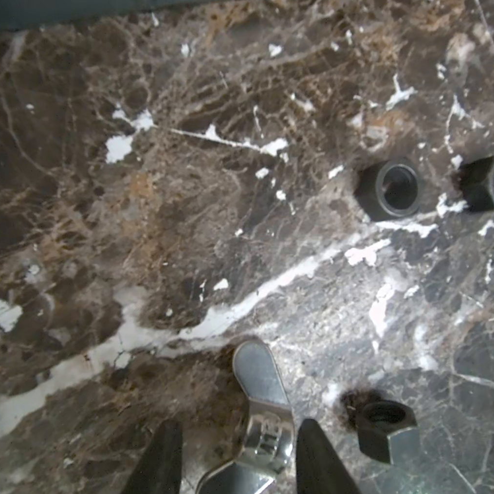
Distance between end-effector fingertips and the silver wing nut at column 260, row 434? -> About 0.6 in
